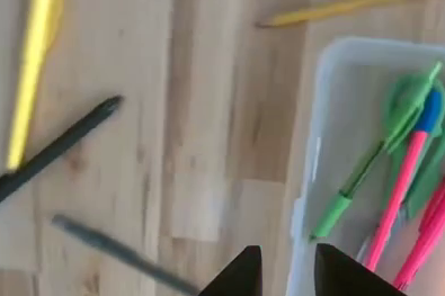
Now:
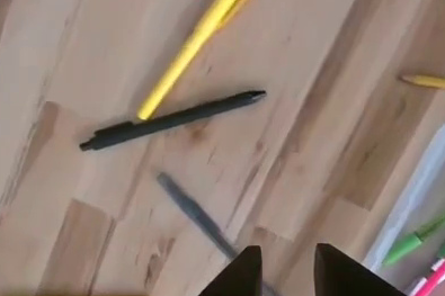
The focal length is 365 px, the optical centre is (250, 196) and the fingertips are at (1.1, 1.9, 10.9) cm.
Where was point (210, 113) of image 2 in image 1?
[77, 137]
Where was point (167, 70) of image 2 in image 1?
[15, 112]
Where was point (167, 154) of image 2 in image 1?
[55, 194]
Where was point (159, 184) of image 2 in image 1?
[59, 226]
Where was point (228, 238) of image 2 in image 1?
[149, 258]
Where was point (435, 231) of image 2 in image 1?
[362, 182]
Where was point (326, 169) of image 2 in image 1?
[219, 153]
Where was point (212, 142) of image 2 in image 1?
[93, 166]
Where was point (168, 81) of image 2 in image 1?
[20, 122]
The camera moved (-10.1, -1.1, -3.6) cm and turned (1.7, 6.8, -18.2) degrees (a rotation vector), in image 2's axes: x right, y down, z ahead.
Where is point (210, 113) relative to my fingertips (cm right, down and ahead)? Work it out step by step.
In image 1: (77, 137)
Lens distortion: small
With the camera's turn undone = (77, 137) rotated by (-1.7, -6.8, 18.2) degrees = (50, 84)
Shift in x = 50 - 210 = -160 px
Pixels from centre = 50 - 250 = -200 px
Depth = (focal length * move right - pixels from centre * move ahead) / shift = (365 * (-10.1) - (-200) * (-3.6)) / (-160) = (-3686.5 - 720) / (-160) = -4406.5 / (-160) = 27.5 cm
Right of the camera = (x - centre x) * depth / focal length = (210 - 250) * 27.5 / 365 = -3.0 cm
Down from the camera = (y - centre y) * depth / focal length = (113 - 196) * 27.5 / 365 = -6.3 cm
From the fingertips = (right, down, depth) - fingertips = (-3.0, -6.3, 27.5) - (1.1, 1.9, 10.9) = (-4.1, -8.2, 16.6) cm
Would the fingertips close on that exact spot? no
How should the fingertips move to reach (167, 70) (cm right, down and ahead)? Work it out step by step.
In image 1: (15, 112)
Lens distortion: small
With the camera's turn undone = (15, 112) rotated by (-1.7, -6.8, 18.2) degrees = (-7, 35)
Shift in x = -7 - 167 = -174 px
Pixels from centre = -7 - 250 = -257 px
Depth = (focal length * move right - pixels from centre * move ahead) / shift = (365 * (-10.1) - (-257) * (-3.6)) / (-174) = (-3686.5 - 925.2) / (-174) = -4611.7 / (-174) = 26.5 cm
Right of the camera = (x - centre x) * depth / focal length = (167 - 250) * 26.5 / 365 = -6.0 cm
Down from the camera = (y - centre y) * depth / focal length = (70 - 196) * 26.5 / 365 = -9.1 cm
From the fingertips = (right, down, depth) - fingertips = (-6.0, -9.1, 26.5) - (1.1, 1.9, 10.9) = (-7.1, -11.0, 15.6) cm
Would the fingertips close on that exact spot? no
